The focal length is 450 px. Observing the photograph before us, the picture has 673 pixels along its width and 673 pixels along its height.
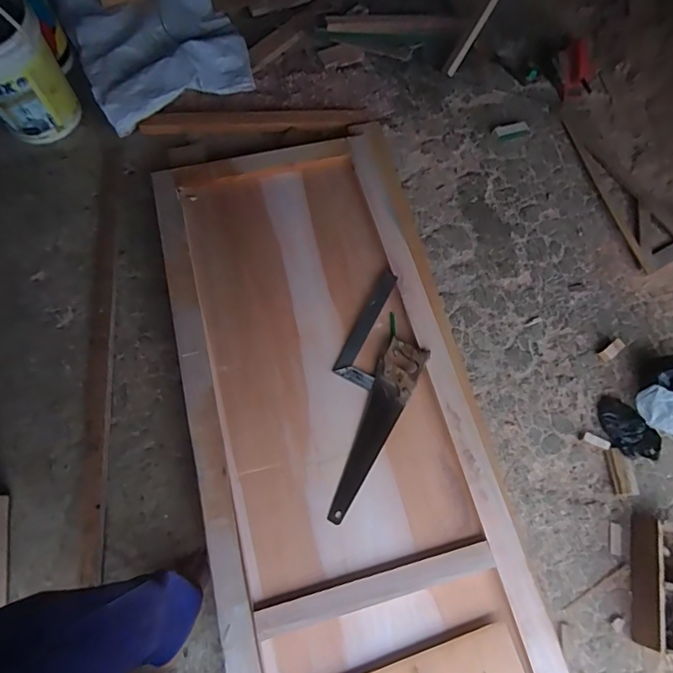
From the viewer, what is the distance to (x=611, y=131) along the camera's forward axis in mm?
1733

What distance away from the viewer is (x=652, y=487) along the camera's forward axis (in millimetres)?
1260

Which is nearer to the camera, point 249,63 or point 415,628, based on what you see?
point 415,628

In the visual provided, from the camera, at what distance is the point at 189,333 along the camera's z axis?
4.327 ft

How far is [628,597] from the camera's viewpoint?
1.166 m

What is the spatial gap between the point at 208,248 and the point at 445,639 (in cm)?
123.5

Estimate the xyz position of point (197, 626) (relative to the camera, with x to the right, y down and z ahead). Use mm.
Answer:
(-334, 697, 1087)

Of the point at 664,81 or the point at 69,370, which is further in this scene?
the point at 664,81

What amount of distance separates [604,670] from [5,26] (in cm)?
232.4

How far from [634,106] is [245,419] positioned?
74.21 inches

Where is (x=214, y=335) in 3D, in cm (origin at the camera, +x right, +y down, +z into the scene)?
(-35.0, -0.3, 130.3)

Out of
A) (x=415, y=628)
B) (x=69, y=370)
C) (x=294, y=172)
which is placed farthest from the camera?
(x=294, y=172)

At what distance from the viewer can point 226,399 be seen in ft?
4.051

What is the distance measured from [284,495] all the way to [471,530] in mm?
477

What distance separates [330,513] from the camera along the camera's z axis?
114.9cm

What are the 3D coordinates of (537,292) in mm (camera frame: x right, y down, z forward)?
(661, -146, 1491)

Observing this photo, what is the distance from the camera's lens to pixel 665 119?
1714 mm

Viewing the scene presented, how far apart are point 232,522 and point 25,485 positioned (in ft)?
1.871

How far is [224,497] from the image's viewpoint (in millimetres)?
1143

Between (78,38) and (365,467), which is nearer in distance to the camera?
(365,467)

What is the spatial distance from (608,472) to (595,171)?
1103 millimetres

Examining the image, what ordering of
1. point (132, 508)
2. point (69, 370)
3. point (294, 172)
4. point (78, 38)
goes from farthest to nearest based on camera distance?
1. point (78, 38)
2. point (294, 172)
3. point (69, 370)
4. point (132, 508)

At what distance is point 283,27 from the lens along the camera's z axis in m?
1.796
